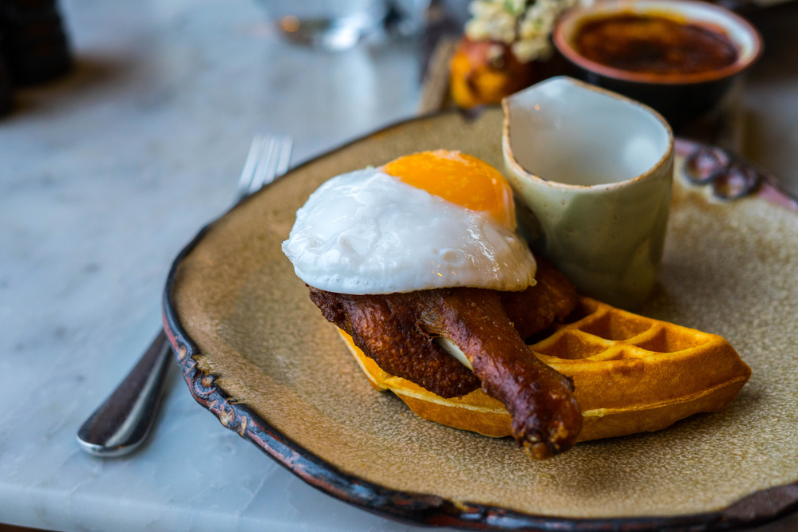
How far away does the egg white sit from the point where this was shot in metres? Approx. 0.334 m.
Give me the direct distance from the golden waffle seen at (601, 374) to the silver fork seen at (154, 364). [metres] Approx. 0.190 m.
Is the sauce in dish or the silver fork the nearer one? The silver fork.
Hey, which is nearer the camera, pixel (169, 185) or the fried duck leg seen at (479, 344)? The fried duck leg seen at (479, 344).
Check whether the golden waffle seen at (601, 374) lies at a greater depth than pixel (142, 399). No.
